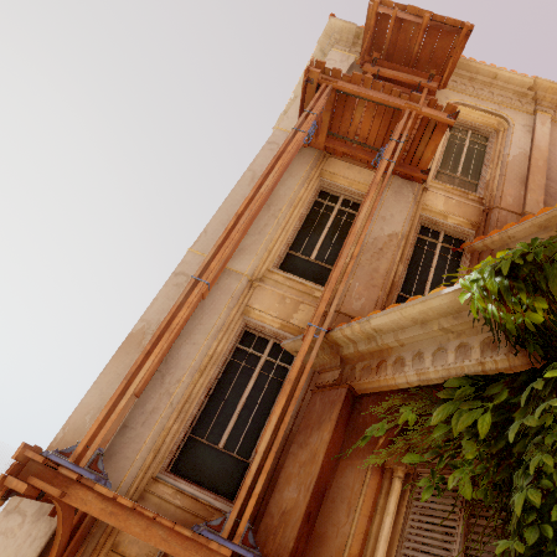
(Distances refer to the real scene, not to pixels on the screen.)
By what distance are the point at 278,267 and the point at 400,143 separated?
2909 millimetres

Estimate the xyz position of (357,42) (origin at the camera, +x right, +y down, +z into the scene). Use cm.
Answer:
(211, -622, 1138)

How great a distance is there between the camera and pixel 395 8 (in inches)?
373

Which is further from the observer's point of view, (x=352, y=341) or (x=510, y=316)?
(x=352, y=341)

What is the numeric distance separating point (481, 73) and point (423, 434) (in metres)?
10.6

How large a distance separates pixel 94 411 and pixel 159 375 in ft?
3.14

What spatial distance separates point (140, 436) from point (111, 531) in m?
1.15

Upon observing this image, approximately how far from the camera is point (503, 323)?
3.04 m

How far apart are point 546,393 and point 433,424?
37.6 inches

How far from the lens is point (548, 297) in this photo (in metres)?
2.76

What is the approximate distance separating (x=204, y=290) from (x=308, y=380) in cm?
217

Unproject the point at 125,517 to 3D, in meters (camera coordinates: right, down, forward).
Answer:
(-1.34, 2.10, 3.26)

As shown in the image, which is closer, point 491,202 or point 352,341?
point 352,341

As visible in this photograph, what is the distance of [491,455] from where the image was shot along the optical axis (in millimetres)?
2817

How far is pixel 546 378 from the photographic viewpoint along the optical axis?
279 cm

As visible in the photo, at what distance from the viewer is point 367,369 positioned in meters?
4.48

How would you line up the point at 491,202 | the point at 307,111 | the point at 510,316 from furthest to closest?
the point at 491,202 > the point at 307,111 > the point at 510,316

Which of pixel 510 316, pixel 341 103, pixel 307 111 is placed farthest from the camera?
pixel 341 103

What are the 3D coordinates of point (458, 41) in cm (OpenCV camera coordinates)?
(398, -518, 946)

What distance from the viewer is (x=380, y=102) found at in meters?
7.51

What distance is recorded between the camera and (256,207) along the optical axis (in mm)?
5658

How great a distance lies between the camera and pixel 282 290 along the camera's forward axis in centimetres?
691
